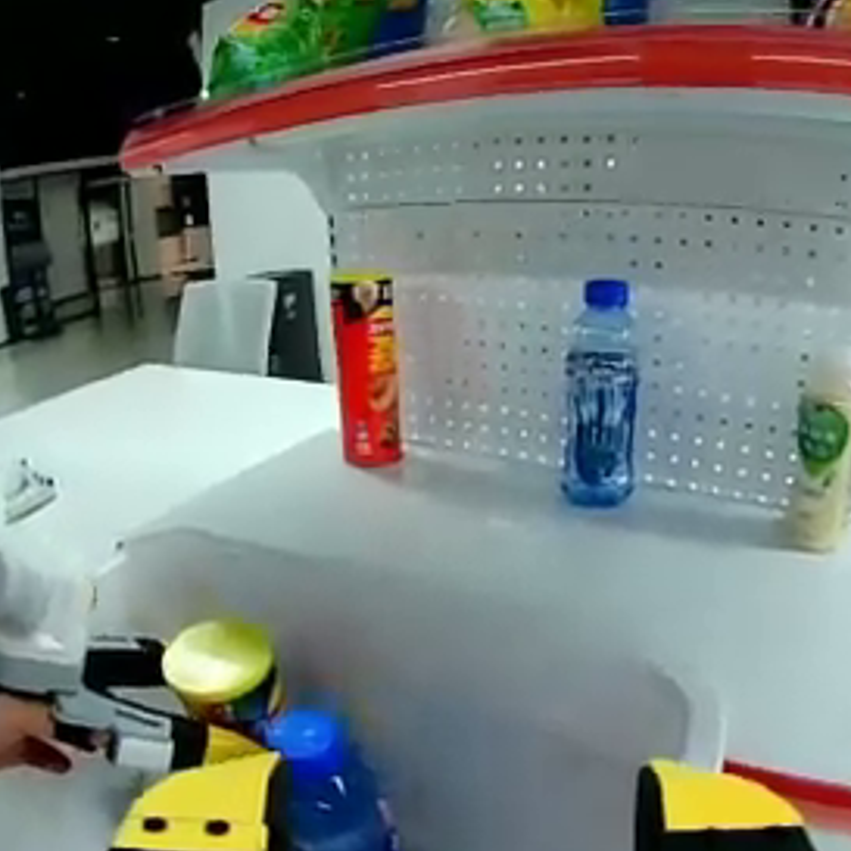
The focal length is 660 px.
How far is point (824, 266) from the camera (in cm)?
51.6
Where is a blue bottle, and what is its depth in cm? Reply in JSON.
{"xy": [335, 830], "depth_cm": 30.1}
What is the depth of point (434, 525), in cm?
59.0
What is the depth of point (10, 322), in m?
5.770
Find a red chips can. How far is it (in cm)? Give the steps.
Position in the image: (366, 369)
Edge pixels: (359, 273), (376, 466)
Span in the image = sqrt((376 - 359)^2 + (466 - 273)^2) = 194 px
Real span ≈ 20.8 cm
Distance = focal length * real span / span in the image = 660 * 20.8 / 194 = 70.8 cm
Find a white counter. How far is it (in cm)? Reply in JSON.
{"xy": [693, 590], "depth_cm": 47.7}
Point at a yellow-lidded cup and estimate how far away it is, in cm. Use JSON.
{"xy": [219, 662], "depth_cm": 35.0}
